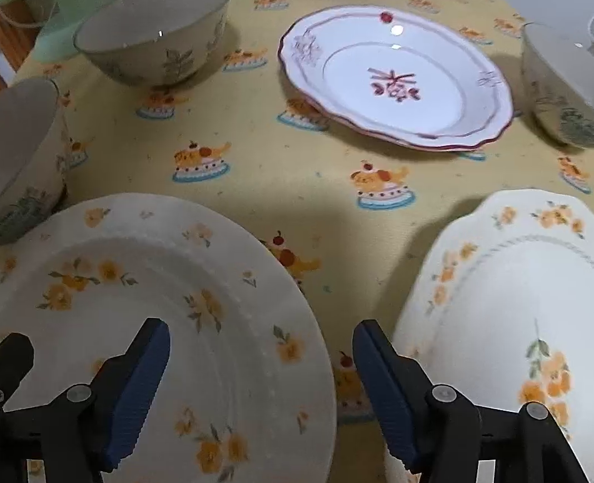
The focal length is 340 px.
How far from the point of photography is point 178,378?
0.147 metres

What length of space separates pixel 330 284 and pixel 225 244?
0.059m

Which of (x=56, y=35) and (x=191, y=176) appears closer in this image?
(x=191, y=176)

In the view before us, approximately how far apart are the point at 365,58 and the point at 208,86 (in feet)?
0.430

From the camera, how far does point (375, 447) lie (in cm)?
14.0

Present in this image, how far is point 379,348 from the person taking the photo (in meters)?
0.099

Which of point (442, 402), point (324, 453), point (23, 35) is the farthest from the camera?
point (23, 35)

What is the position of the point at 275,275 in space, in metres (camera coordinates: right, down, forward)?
(-0.009, 0.014, 0.143)

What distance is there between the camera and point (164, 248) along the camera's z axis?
0.153 metres

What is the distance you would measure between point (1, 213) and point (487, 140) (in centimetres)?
27.8

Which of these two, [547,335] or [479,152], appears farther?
[479,152]

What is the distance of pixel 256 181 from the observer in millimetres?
204

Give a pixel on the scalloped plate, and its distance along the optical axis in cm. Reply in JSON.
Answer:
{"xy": [535, 329], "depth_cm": 15.5}

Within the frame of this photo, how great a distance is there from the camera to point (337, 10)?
247mm

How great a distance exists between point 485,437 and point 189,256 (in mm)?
135

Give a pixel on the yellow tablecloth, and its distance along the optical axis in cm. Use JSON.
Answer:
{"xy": [319, 168], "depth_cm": 20.8}

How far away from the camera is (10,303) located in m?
0.138

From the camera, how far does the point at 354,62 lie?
248mm

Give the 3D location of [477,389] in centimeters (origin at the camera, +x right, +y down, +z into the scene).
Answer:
(9.2, 7.3, 14.3)
